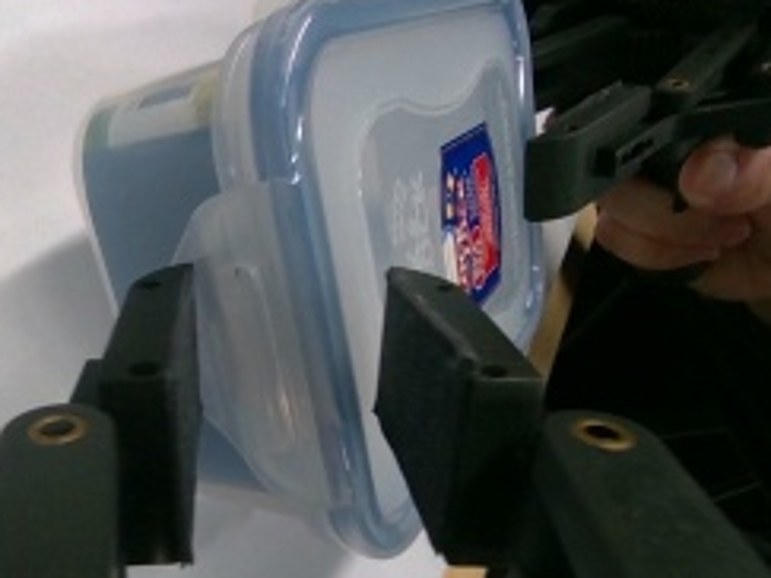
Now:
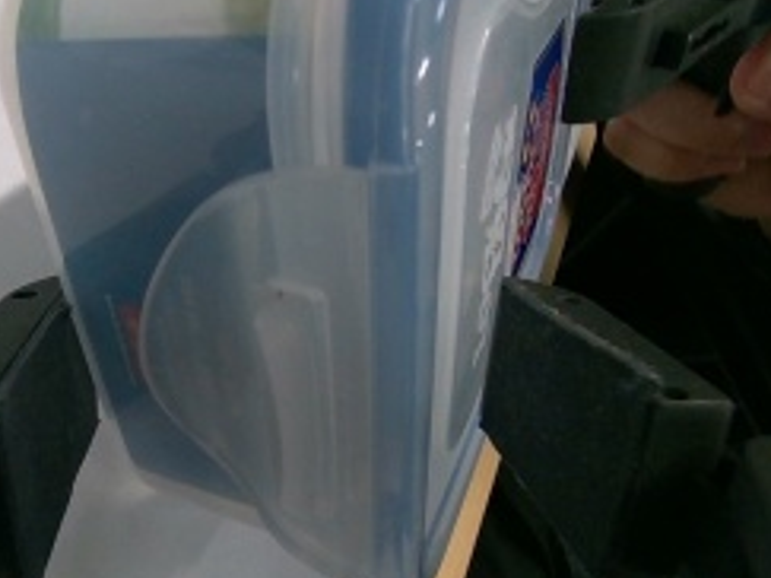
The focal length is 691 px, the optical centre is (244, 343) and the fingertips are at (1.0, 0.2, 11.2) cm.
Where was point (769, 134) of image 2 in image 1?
[734, 227]
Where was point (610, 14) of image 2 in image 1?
[551, 138]
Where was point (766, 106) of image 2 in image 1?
[712, 203]
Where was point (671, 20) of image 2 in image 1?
[602, 141]
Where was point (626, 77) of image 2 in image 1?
[575, 184]
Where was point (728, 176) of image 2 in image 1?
[709, 263]
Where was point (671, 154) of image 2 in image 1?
[651, 244]
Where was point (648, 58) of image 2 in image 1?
[589, 169]
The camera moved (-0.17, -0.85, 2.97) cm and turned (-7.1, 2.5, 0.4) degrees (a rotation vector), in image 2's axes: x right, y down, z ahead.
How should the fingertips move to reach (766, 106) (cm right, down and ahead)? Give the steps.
Same point in image 1: (712, 203)
Lens distortion: small
Corrected for the turn = (712, 203) rotated by (7.1, -2.5, -0.4) degrees = (683, 113)
Shift in x = 683 − 766 = -83 px
Pixels from centre = 683 − 244 = 439 px
Depth = (focal length × move right − pixels from centre × move ahead) / shift = (691 × (-0.17) − 439 × 2.97) / (-83) = (-117.47 − 1303.83) / (-83) = -1421.3 / (-83) = 17.1 cm
Right of the camera ≈ 13.1 cm
Down from the camera ≈ -5.9 cm
From the fingertips = (right, down, depth) − fingertips = (13.1, -5.9, 17.1) − (1.0, 0.2, 11.2) = (12.1, -6.1, 5.9) cm
Would the fingertips close on that exact spot? no
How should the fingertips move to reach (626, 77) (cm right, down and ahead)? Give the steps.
Same point in image 1: (575, 184)
Lens distortion: small
Corrected for the turn = (575, 184) rotated by (7.1, -2.5, -0.4) degrees = (549, 93)
Shift in x = 549 − 626 = -77 px
Pixels from centre = 549 − 244 = 305 px
Depth = (focal length × move right − pixels from centre × move ahead) / shift = (691 × (-0.17) − 305 × 2.97) / (-77) = (-117.47 − 905.85) / (-77) = -1023.32 / (-77) = 13.3 cm
Right of the camera = (x − centre x) × depth / focal length = (626 − 244) × 13.3 / 691 = 7.4 cm
Down from the camera = (y − centre y) × depth / focal length = (77 − 343) × 13.3 / 691 = -5.1 cm
From the fingertips = (right, down, depth) − fingertips = (7.4, -5.1, 13.3) − (1.0, 0.2, 11.2) = (6.4, -5.3, 2.1) cm
Would the fingertips close on that exact spot? no
